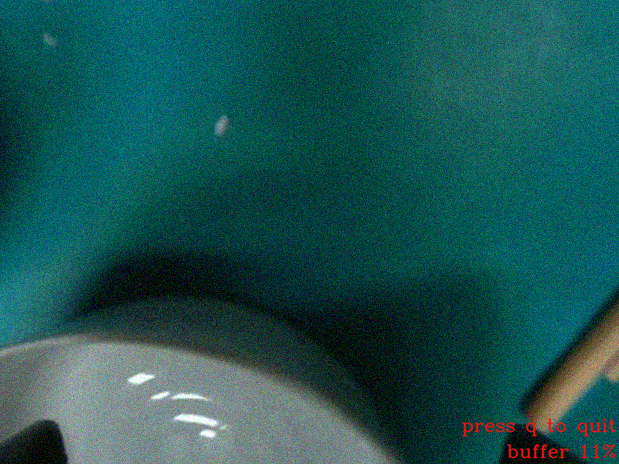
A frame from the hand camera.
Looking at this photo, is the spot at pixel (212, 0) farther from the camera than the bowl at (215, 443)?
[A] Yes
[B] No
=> B
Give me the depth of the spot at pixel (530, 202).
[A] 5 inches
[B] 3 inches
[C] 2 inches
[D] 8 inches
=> A
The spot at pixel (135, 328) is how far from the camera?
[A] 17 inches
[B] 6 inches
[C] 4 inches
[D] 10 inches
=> C
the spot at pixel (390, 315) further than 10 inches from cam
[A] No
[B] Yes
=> A
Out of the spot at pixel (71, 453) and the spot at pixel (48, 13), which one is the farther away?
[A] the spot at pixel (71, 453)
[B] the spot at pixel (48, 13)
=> A
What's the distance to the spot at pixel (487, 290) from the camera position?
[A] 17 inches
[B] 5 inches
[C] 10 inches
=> B
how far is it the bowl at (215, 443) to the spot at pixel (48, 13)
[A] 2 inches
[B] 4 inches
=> B
